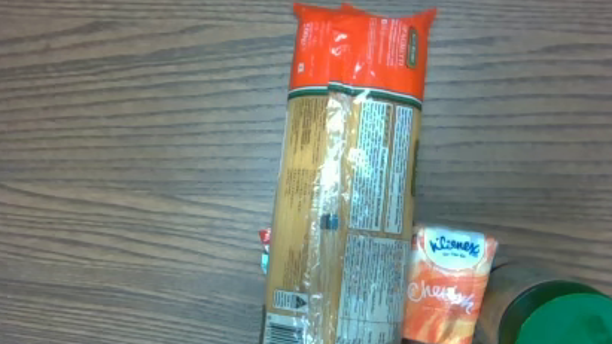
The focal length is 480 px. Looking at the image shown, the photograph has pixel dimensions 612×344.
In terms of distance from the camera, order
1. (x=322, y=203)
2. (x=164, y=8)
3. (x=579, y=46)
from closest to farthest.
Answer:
(x=322, y=203) → (x=579, y=46) → (x=164, y=8)

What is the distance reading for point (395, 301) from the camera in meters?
0.274

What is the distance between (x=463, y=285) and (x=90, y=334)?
0.264 m

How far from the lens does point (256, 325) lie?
332 mm

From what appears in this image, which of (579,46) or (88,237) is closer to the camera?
(579,46)

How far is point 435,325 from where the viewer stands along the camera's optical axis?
11.66 inches

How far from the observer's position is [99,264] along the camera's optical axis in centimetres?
34.2

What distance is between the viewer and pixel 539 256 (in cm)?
31.6

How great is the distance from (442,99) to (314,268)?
141 mm

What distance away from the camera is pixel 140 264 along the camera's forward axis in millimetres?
339

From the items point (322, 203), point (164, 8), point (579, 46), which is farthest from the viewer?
point (164, 8)

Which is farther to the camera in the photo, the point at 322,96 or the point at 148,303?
the point at 148,303

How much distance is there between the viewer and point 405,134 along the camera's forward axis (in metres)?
0.283

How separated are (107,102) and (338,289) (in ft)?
0.686

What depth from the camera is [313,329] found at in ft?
0.883

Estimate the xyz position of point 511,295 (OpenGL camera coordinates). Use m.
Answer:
(0.112, -0.068, -0.264)

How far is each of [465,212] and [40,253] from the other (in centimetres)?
30.3

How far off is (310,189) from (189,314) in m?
0.136

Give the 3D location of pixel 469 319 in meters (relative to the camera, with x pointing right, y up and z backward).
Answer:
(0.100, -0.090, -0.293)

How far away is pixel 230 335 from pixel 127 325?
0.251ft

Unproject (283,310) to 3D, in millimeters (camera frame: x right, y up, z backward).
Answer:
(-13, -80, -276)

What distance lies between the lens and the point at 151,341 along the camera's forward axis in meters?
0.338

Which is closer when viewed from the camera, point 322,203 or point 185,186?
point 322,203
